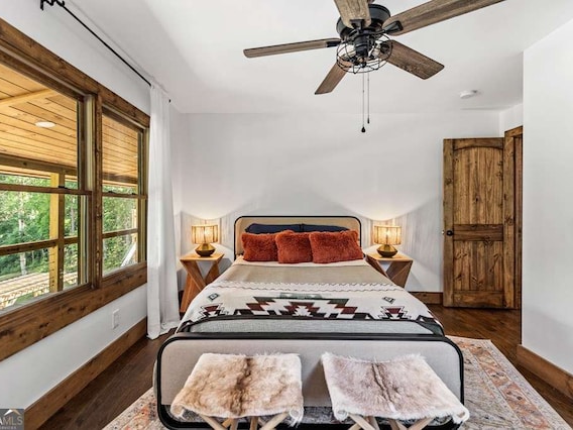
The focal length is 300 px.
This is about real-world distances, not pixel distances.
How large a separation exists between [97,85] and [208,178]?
6.33 feet

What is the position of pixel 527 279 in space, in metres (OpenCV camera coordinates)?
(1.94, 0.52, 2.44)

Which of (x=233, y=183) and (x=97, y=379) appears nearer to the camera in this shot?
(x=97, y=379)

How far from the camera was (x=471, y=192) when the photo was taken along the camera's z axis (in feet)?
12.7

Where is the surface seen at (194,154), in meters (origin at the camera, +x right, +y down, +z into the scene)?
(-1.28, -0.83, 4.11)

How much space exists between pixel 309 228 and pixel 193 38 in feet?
8.00

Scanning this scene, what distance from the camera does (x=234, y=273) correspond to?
271 centimetres

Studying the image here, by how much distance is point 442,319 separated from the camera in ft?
11.3

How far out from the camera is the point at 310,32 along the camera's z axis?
2188 mm

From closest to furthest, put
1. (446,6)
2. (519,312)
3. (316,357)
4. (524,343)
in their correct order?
(446,6) < (316,357) < (524,343) < (519,312)

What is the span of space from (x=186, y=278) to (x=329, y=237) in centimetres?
210

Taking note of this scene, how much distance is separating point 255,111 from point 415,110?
211 cm

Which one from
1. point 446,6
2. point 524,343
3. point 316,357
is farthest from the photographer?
point 524,343

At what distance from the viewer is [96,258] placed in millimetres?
2306

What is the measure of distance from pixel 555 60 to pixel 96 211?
11.9 ft

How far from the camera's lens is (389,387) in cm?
133

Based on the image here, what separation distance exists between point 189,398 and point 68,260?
157 centimetres

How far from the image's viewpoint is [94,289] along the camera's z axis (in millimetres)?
2263

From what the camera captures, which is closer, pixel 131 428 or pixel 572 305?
pixel 131 428

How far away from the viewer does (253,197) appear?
13.4ft

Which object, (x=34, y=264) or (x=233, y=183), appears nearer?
(x=34, y=264)

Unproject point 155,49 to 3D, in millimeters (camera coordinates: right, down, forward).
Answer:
(-1062, -1341, 2411)

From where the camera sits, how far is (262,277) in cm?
258
